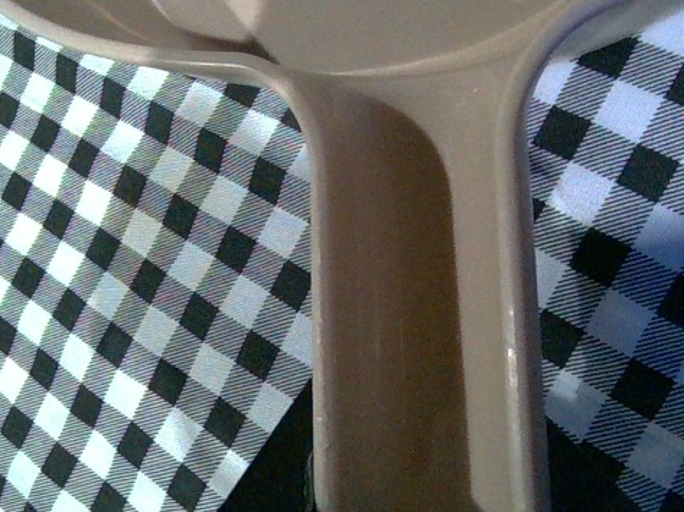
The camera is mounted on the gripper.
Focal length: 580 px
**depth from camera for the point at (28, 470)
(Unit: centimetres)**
17.5 centimetres

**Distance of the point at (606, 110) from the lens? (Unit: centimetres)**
13.3 centimetres

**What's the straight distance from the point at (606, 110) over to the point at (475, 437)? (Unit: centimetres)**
9.2 centimetres

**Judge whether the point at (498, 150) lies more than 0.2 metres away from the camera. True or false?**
false

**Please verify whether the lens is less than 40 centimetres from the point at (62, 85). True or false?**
true

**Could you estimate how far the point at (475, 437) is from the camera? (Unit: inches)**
3.0 inches

